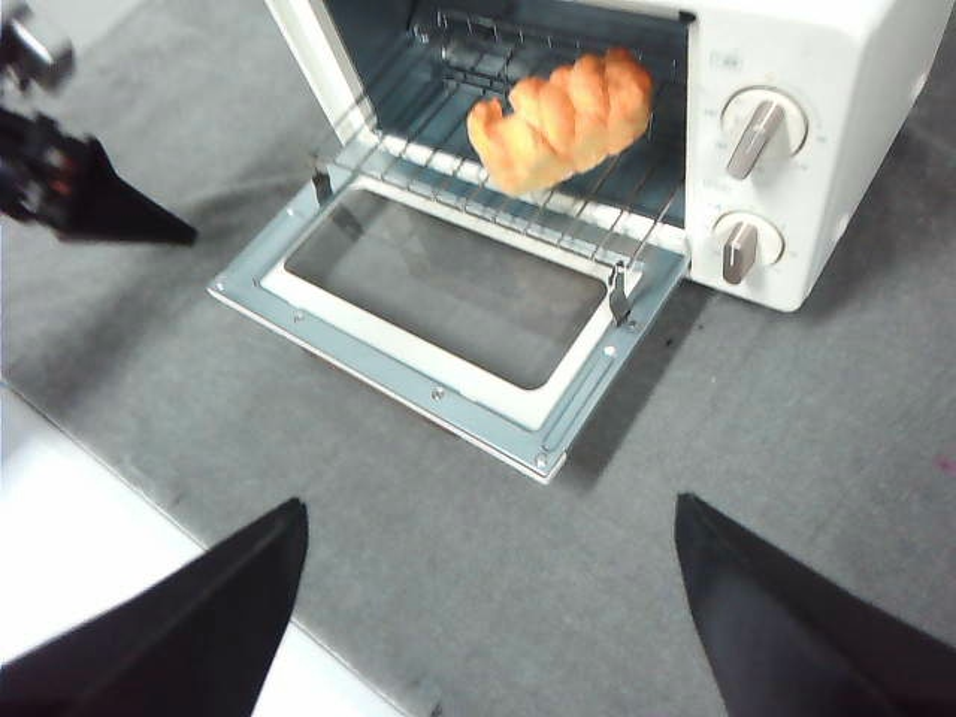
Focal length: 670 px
What does the bread at (583, 115) measure across?
=> 5.4 cm
What is the longest measurement of the bread at (583, 115)?
=> 10.1 cm
